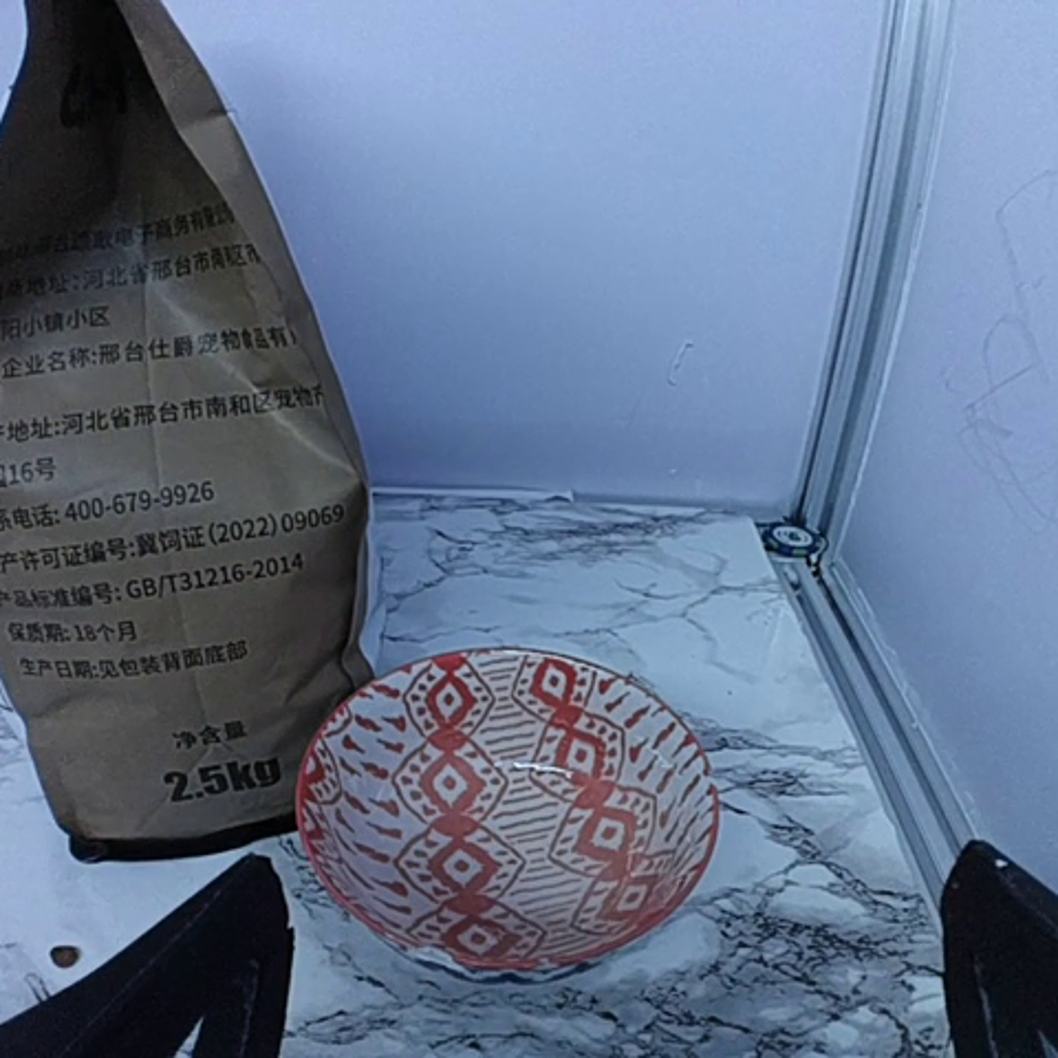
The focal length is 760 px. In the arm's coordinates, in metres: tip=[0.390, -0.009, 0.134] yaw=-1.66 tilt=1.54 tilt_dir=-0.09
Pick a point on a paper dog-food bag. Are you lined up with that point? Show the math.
Paper dog-food bag: at (150, 490)
Going straight down, the gripper lands: below the image
Error right in the image: about -0.118 m
Error up in the image: about 0.095 m
Image right, in the arm's axes = (cos(yaw), sin(yaw)) = (cos(-1.66), sin(-1.66)) = (-0.089, -0.996)
Image up, in the arm's axes = (-sin(yaw), cos(yaw)) = (0.996, -0.089)
Move = error right * image right + error up * image up = -0.118 * (-0.089, -0.996) + 0.095 * (0.996, -0.089) = (0.105, 0.109) m
Goal = tip + move = (0.390, -0.009) + (0.105, 0.109) = (0.495, 0.100) m
Length of the move = sqrt(0.105^2 + 0.109^2) = 0.151 m
Lined up (within 0.02 m)? 0.151 >= 0.02, so no
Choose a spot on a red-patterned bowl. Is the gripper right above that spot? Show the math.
Red-patterned bowl: at (512, 814)
Going straight down, the gripper lands: below the image
Error right in the image: about -0.022 m
Error up in the image: about 0.113 m
Image right, in the arm's axes = (cos(yaw), sin(yaw)) = (cos(-1.66), sin(-1.66)) = (-0.089, -0.996)
Image up, in the arm's axes = (-sin(yaw), cos(yaw)) = (0.996, -0.089)
Move = error right * image right + error up * image up = -0.022 * (-0.089, -0.996) + 0.113 * (0.996, -0.089) = (0.115, 0.012) m
Goal = tip + move = (0.390, -0.009) + (0.115, 0.012) = (0.505, 0.003) m
Length of the move = sqrt(0.115^2 + 0.012^2) = 0.116 m
Lined up (within 0.02 m)? 0.116 >= 0.02, so no
